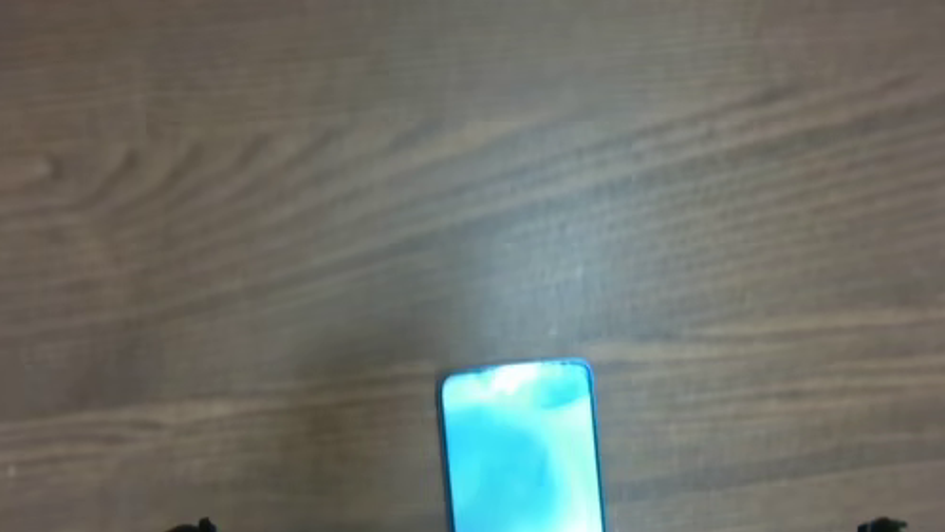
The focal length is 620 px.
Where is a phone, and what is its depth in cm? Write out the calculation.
Pixel: (517, 407)
Edge pixels: (452, 531), (603, 518)
Size in the image = √((603 - 452)² + (531 - 518)²) = 152 px
Actual size ≈ 7.4 cm
Depth = focal length · actual size / size in the image = 620 · 7.4 / 152 = 30.2 cm
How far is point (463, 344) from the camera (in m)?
0.307
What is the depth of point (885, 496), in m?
0.325
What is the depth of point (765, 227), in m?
0.322
